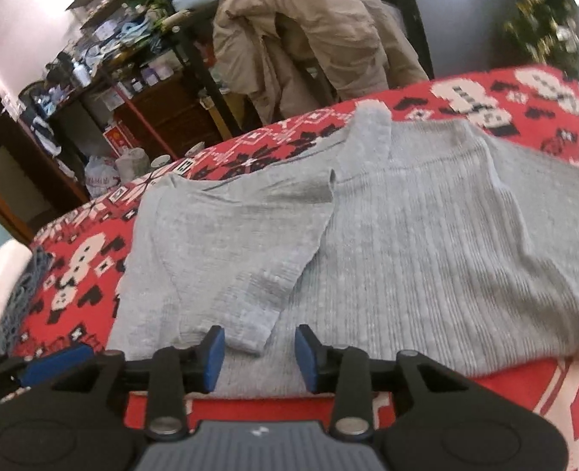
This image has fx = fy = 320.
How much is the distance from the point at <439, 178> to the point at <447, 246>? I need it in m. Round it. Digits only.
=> 0.06
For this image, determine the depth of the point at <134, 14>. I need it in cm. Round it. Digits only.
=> 130
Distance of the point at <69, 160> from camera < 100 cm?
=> nope
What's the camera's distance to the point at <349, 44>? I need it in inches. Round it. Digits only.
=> 26
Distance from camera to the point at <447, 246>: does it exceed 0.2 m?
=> nope
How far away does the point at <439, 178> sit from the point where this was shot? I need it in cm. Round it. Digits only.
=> 21
